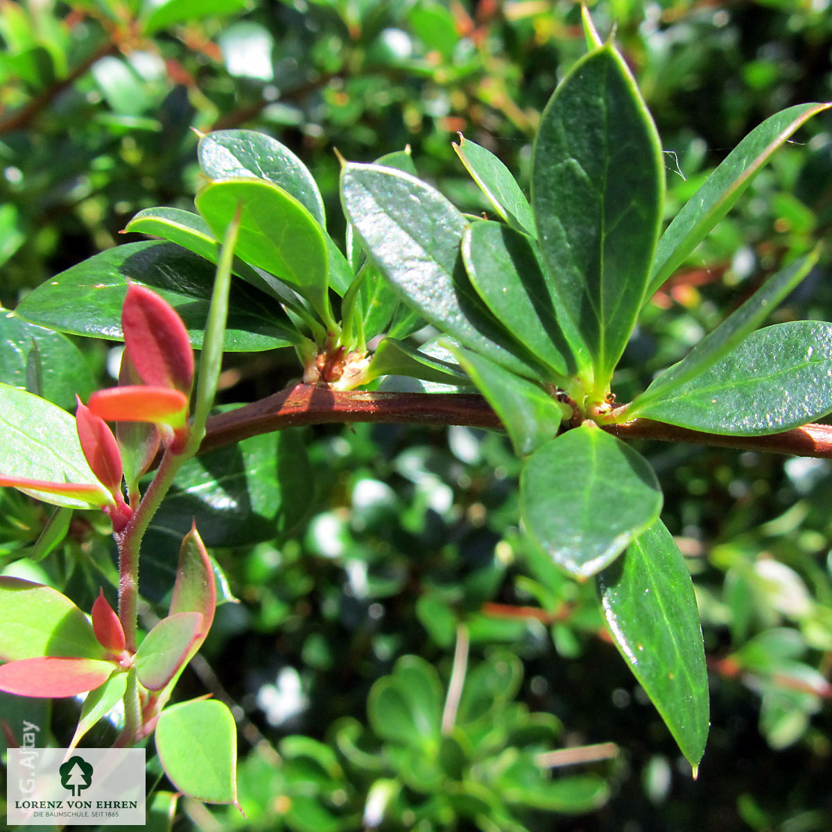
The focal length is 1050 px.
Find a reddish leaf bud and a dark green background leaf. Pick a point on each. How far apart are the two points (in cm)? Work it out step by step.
Reddish leaf bud: pixel (157, 340), depth ≈ 6.8 cm
Dark green background leaf: pixel (162, 274), depth ≈ 8.4 cm
Difference across the image ≈ 0.7 cm
Depth difference = 8.4 - 6.8 = 1.6 cm
Distance = √(difference across the image² + depth difference²) = √(0.7² + 1.6²) = 1.7 cm
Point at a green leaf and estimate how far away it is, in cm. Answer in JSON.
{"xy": [599, 200], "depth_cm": 7.5}
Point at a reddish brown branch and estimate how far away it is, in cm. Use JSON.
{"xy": [344, 412], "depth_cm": 8.1}
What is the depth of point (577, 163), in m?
0.074
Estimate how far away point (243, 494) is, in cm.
9.6
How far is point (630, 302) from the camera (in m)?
0.076
